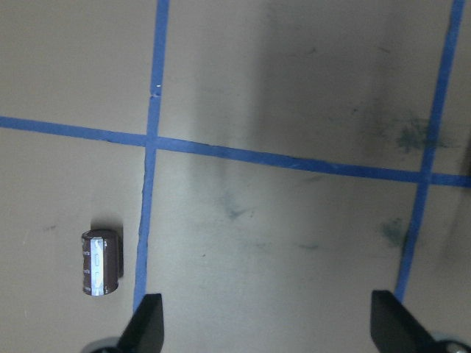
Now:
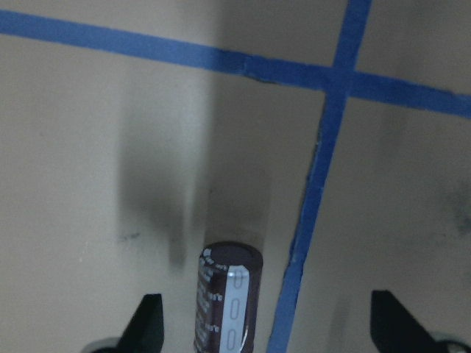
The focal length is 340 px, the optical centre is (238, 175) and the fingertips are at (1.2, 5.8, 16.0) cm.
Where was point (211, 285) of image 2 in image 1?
[84, 247]
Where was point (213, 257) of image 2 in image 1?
[88, 234]
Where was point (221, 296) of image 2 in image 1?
[89, 252]
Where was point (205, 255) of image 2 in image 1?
[84, 233]
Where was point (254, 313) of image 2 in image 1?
[111, 264]
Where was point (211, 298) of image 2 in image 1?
[84, 254]
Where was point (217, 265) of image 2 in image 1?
[87, 237]
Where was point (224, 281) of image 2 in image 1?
[89, 244]
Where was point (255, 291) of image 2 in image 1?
[112, 252]
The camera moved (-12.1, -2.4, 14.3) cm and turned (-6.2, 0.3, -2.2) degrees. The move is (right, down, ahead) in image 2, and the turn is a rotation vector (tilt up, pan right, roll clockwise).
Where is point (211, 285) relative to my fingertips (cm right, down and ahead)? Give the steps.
In image 1: (84, 247)
Lens distortion: small
With the camera's turn undone = (84, 247) rotated by (6.2, -0.3, 2.2) degrees = (82, 204)
Parallax in x = 82 - 211 = -129 px
Pixels from centre = 82 - 238 = -156 px
Depth = (focal length * move right - pixels from centre * move ahead) / parallax = (340 * (-12.1) - (-156) * 14.3) / (-129) = (-4114 - (-2230.8)) / (-129) = -1883.2 / (-129) = 14.6 cm
Right of the camera = (x - centre x) * depth / focal length = (211 - 238) * 14.6 / 340 = -1.2 cm
Down from the camera = (y - centre y) * depth / focal length = (285 - 175) * 14.6 / 340 = 4.7 cm
From the fingertips = (right, down, depth) - fingertips = (-1.2, 4.7, 14.6) - (1.2, 5.8, 16.0) = (-2.4, -1.1, -1.4) cm
Between the fingers? maybe
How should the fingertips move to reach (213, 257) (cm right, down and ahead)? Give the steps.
In image 1: (88, 234)
Lens distortion: small
With the camera's turn undone = (88, 234) rotated by (6.2, -0.3, 2.2) degrees = (86, 191)
Parallax in x = 86 - 213 = -127 px
Pixels from centre = 86 - 238 = -152 px
Depth = (focal length * move right - pixels from centre * move ahead) / parallax = (340 * (-12.1) - (-152) * 14.3) / (-127) = (-4114 - (-2173.6)) / (-127) = -1940.4 / (-127) = 15.3 cm
Right of the camera = (x - centre x) * depth / focal length = (213 - 238) * 15.3 / 340 = -1.1 cm
Down from the camera = (y - centre y) * depth / focal length = (257 - 175) * 15.3 / 340 = 3.7 cm
From the fingertips = (right, down, depth) - fingertips = (-1.1, 3.7, 15.3) - (1.2, 5.8, 16.0) = (-2.3, -2.1, -0.7) cm
Between the fingers? no
